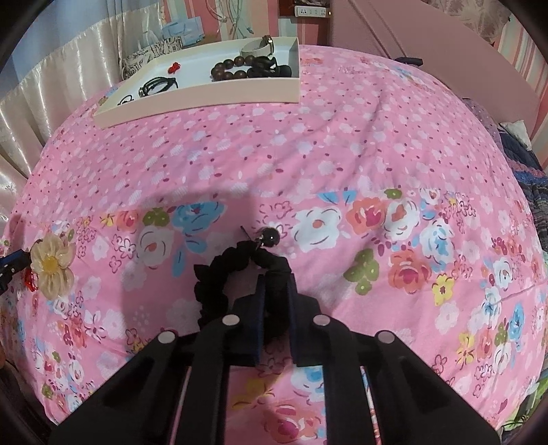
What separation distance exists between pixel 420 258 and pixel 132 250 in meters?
0.22

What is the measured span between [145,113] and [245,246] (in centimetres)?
26.1

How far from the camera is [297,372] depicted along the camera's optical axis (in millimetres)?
102

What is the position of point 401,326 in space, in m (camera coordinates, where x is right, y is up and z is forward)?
(0.083, -0.066, 0.108)

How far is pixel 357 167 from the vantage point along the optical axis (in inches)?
6.69

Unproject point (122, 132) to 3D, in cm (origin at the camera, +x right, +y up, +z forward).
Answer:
(-22.4, 13.6, 22.8)

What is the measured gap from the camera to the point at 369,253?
13.2cm

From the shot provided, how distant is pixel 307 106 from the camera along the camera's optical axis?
0.717 feet

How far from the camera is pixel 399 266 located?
0.13 meters

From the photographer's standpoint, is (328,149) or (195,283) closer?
(195,283)

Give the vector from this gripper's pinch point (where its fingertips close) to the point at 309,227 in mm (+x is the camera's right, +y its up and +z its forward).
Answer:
(23, 35, 16)

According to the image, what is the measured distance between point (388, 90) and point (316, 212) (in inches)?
9.56

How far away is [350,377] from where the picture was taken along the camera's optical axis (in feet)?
0.15

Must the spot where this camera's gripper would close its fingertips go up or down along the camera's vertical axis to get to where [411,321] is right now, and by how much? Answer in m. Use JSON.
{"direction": "down", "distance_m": 0.028}

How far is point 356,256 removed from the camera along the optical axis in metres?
0.13

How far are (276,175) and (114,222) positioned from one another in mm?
156

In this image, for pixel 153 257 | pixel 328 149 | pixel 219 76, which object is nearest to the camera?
pixel 153 257

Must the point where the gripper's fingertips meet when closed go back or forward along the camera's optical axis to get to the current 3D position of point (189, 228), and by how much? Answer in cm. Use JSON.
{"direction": "forward", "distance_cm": 2.0}

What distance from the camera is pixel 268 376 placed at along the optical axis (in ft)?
0.33

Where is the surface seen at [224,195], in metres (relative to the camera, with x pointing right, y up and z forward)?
(-0.039, 0.023, 0.162)

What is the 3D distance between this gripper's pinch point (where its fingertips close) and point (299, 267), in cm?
1.8

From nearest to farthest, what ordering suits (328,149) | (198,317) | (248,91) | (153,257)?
1. (198,317)
2. (153,257)
3. (328,149)
4. (248,91)

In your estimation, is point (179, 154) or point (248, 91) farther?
point (248, 91)

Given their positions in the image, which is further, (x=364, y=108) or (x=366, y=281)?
(x=364, y=108)

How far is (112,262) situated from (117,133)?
0.22m

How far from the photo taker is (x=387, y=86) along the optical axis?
0.769ft

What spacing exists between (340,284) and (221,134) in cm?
17.9
